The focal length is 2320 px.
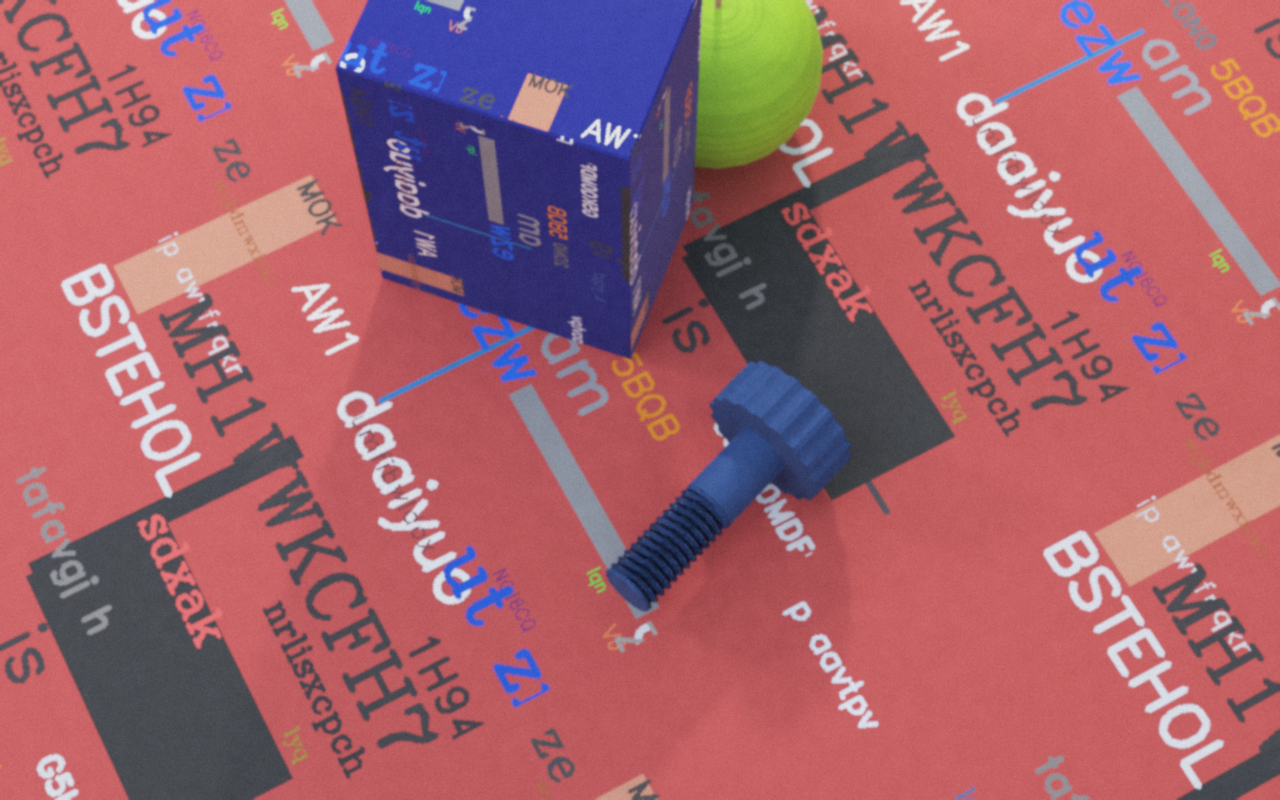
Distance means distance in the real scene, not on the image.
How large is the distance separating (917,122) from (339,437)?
245 millimetres

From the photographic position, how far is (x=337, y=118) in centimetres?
86.6

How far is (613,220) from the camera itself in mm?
733

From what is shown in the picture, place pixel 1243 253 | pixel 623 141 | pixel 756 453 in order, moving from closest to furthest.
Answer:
pixel 623 141 < pixel 756 453 < pixel 1243 253

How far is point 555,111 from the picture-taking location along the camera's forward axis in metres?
0.701

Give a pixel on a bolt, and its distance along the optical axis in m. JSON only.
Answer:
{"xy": [753, 459], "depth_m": 0.775}

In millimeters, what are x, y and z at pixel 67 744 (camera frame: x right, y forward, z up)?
(-190, 770, -114)

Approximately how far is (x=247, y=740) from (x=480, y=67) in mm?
238

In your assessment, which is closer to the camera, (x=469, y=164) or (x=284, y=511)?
(x=469, y=164)

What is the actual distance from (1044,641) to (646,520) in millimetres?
141

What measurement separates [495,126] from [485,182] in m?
0.039

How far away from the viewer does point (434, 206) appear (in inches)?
30.31

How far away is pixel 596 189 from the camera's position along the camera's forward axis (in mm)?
719

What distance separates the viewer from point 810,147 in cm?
86.1

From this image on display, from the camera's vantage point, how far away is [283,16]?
0.884 metres

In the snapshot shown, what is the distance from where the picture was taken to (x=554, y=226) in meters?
0.752

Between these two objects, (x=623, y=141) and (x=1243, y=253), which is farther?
(x=1243, y=253)

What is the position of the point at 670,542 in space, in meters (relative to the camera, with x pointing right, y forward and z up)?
(0.010, 0.764, -0.047)
